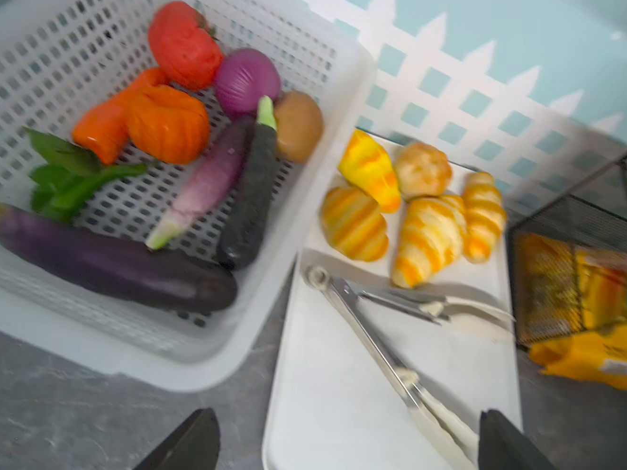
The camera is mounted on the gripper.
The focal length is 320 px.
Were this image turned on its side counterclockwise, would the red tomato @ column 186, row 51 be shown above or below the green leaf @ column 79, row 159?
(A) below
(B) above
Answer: (B) above
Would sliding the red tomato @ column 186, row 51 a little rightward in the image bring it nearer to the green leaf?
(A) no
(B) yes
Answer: (A) no
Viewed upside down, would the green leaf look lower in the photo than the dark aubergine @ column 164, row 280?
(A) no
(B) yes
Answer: (B) yes
